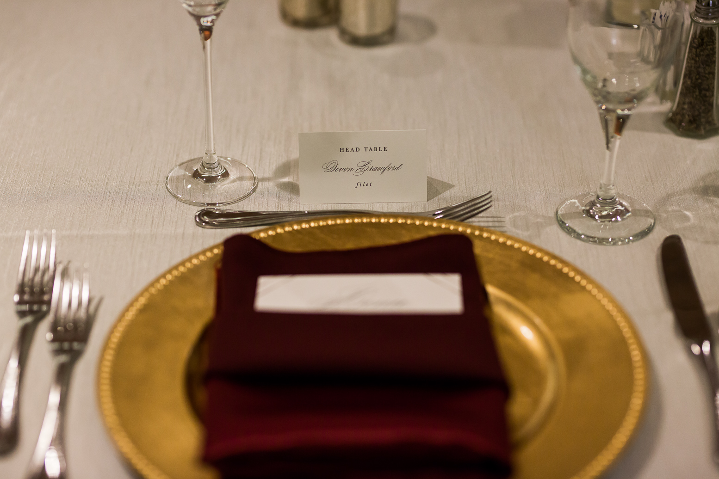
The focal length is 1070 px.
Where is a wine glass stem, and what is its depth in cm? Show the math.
Location: (209, 129)
Edges: (206, 30), (211, 174)
Size in the image = √((211 − 206)² + (174 − 30)²) = 144 px
True size ≈ 10.2 cm
Depth = focal length × true size ÷ size in the image = 1070 × 10.2 ÷ 144 = 75.8 cm
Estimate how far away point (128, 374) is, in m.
0.57
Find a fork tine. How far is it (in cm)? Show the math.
Location: (23, 263)
Edges: (19, 294), (28, 230)
Size in the image = √((28 − 19)² + (294 − 230)²) = 65 px
True size ≈ 3.9 cm
Depth = focal length × true size ÷ size in the image = 1070 × 3.9 ÷ 65 = 64.2 cm
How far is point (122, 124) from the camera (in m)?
0.84
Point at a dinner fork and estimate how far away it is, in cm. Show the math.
Location: (281, 217)
Edges: (195, 219), (490, 206)
Size in the image = √((490 − 195)² + (219 − 206)²) = 295 px
True size ≈ 19.9 cm
Depth = focal length × true size ÷ size in the image = 1070 × 19.9 ÷ 295 = 72.2 cm
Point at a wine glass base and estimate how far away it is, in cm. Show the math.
Location: (607, 228)
Edges: (556, 217), (654, 223)
Size in the image = √((654 − 556)² + (223 − 217)²) = 98 px
True size ≈ 6.6 cm
Depth = focal length × true size ÷ size in the image = 1070 × 6.6 ÷ 98 = 72.1 cm
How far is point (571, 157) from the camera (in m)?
0.80
